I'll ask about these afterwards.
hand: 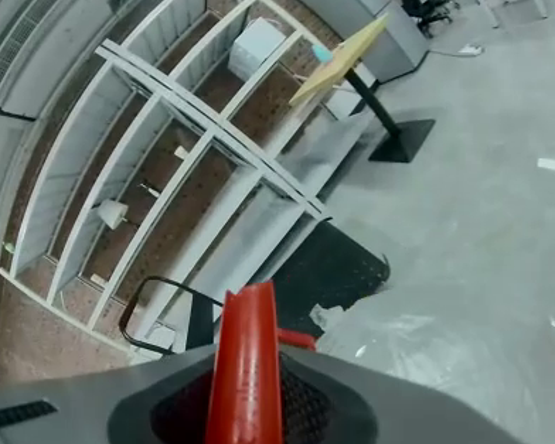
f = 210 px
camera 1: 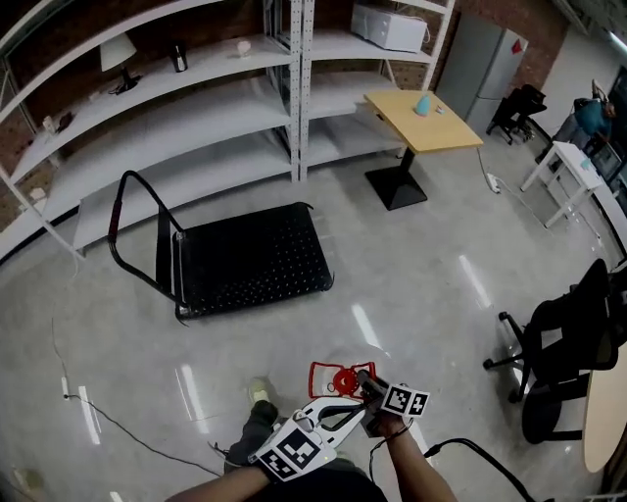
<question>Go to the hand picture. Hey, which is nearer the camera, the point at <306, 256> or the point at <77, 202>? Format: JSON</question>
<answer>{"answer": "point at <306, 256>"}</answer>
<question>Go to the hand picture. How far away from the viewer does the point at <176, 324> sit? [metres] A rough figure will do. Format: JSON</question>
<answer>{"answer_m": 2.3}</answer>
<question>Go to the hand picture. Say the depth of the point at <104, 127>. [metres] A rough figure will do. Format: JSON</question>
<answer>{"answer_m": 1.5}</answer>
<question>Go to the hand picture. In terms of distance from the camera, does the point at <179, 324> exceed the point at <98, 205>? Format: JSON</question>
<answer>{"answer": true}</answer>
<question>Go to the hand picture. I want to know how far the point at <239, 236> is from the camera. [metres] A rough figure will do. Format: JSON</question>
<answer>{"answer_m": 2.2}</answer>
